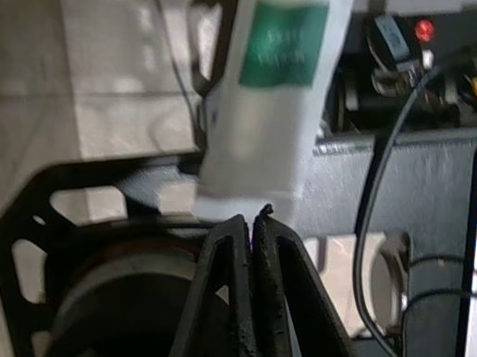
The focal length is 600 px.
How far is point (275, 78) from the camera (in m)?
0.20
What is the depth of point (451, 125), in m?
0.27
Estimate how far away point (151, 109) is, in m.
1.10
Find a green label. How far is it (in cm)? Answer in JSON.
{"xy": [270, 65], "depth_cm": 19.5}
